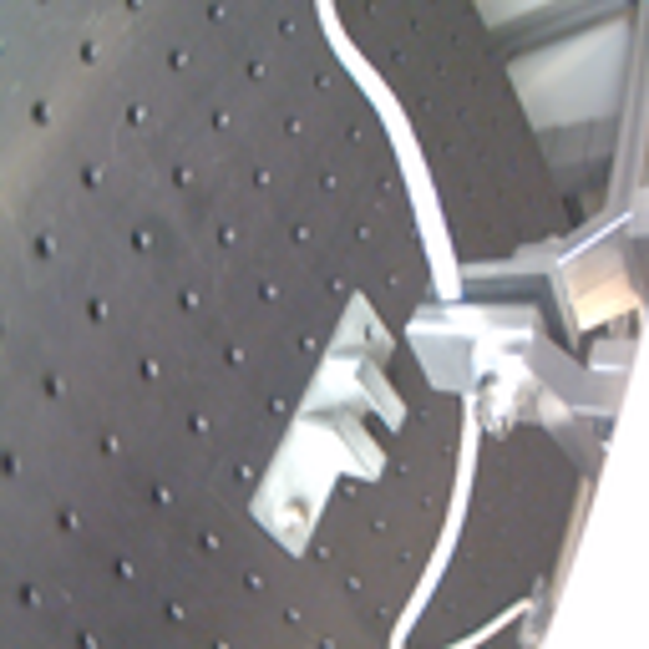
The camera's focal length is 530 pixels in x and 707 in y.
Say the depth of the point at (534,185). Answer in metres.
0.344 m
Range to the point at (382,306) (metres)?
0.252 m
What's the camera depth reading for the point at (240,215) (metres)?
0.207 m
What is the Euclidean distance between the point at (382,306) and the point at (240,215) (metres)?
0.080 m
